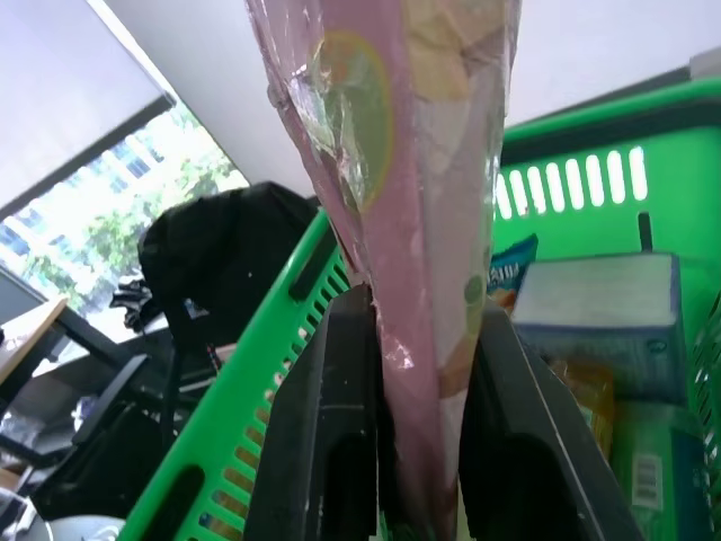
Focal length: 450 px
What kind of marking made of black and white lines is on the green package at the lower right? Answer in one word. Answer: Barcode
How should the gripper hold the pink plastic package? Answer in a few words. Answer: Gently, without tearing the wrapper
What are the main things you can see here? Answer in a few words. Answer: Pink plastic package, black gripper, green basket, groceries, chair, window
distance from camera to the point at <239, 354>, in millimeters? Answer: 273
